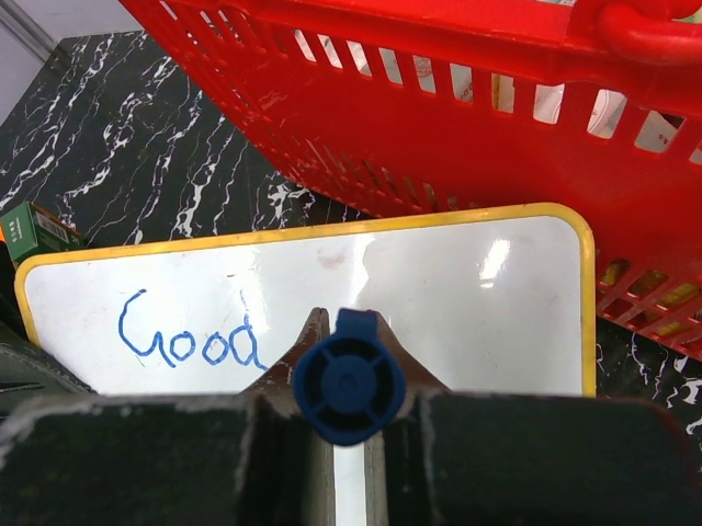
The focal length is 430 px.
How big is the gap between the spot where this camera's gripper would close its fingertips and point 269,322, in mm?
78

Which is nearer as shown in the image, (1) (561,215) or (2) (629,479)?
(2) (629,479)

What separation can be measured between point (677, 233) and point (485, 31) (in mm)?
112

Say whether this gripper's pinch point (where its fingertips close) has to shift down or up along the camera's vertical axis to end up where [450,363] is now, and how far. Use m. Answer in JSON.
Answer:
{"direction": "down", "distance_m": 0.026}

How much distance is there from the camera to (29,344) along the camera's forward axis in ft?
0.789

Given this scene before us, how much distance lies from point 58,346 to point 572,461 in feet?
0.928

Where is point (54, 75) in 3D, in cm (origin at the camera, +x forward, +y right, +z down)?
(64.2, -45.5, -29.1)

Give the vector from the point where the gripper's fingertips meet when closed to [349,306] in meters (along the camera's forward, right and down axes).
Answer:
(0.056, -0.001, -0.001)

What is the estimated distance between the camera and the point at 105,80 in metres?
0.596

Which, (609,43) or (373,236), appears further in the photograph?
(373,236)

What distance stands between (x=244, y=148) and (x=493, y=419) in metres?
0.469

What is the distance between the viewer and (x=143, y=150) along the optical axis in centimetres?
50.7

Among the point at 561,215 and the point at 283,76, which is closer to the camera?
the point at 561,215

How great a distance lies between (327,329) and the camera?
13.2cm

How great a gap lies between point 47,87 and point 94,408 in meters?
0.789

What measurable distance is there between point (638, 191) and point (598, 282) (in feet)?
0.315

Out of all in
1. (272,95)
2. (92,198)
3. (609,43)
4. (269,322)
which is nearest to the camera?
(609,43)

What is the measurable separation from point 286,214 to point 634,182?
305 mm

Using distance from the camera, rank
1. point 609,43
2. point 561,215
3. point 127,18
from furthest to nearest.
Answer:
point 127,18 → point 561,215 → point 609,43

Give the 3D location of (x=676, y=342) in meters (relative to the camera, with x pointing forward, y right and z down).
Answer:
(0.251, 0.190, 0.044)

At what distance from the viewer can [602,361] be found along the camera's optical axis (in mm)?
283

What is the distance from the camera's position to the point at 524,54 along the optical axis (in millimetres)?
115

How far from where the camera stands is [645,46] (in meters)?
0.090

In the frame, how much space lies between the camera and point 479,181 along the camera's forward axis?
211 mm

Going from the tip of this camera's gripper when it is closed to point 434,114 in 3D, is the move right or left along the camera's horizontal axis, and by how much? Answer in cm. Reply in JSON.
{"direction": "right", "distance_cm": 3.5}

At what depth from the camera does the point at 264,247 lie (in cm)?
20.6

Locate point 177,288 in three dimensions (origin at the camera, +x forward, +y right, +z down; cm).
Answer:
(22.0, -9.2, 1.1)
